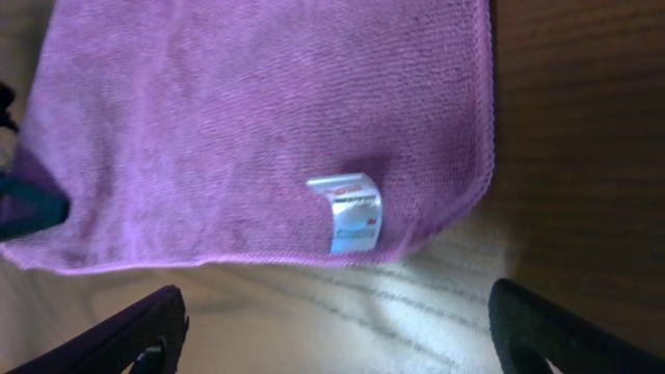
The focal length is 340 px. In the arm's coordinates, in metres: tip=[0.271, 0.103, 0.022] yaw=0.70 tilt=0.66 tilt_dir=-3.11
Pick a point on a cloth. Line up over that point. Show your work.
Cloth: at (209, 100)
Spot straight below the gripper: (381, 274)
Offset right in the image: about -0.089 m
Offset up in the image: about 0.073 m
Image right, in the arm's axes = (cos(yaw), sin(yaw)) = (cos(0.70), sin(0.70)) = (0.765, 0.644)
Image up, in the arm's axes = (-sin(yaw), cos(yaw)) = (-0.644, 0.765)
Move = offset right * image right + offset up * image up = -0.089 * (0.765, 0.644) + 0.073 * (-0.644, 0.765) = (-0.115, -0.001) m
Target = tip + move = (0.271, 0.103) + (-0.115, -0.001) = (0.156, 0.102) m
Length of the move = sqrt((-0.115)^2 + (-0.001)^2) = 0.115 m
Lined up to begin with (within 0.02 m)? 0.115 >= 0.02, so no
